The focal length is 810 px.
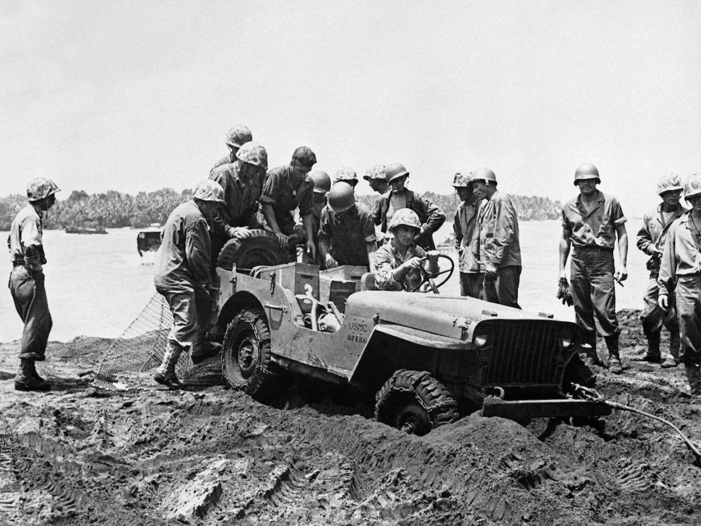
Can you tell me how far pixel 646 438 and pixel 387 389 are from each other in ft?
6.45

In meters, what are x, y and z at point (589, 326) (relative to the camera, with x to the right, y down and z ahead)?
(2.68, 0.71, 9.12)

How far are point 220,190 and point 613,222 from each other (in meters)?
4.26

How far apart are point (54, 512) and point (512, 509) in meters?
2.61

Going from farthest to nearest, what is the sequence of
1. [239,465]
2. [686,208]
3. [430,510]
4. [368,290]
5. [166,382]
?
1. [686,208]
2. [166,382]
3. [368,290]
4. [239,465]
5. [430,510]

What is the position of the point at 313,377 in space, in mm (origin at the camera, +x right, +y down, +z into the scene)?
(-315, 984, 6996)

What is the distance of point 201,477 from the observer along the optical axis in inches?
208

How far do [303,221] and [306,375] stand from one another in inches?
98.0

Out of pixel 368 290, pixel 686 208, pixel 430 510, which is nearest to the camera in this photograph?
pixel 430 510

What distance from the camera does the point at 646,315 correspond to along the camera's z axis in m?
9.56

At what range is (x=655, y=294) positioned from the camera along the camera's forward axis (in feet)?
31.4

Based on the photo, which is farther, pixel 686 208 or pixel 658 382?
pixel 686 208

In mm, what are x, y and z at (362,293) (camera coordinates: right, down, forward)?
(95, 242, 6563)

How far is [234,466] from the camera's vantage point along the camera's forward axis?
546cm

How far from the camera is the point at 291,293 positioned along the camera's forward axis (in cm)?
734

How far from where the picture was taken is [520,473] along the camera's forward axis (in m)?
4.83

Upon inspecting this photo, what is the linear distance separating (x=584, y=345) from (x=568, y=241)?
10.5 ft

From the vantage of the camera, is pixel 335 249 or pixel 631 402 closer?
pixel 631 402

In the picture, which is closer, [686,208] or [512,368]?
[512,368]

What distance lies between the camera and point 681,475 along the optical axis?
17.6 ft

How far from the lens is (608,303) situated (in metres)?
8.86

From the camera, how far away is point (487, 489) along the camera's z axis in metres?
4.74

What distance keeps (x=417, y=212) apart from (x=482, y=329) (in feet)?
13.9
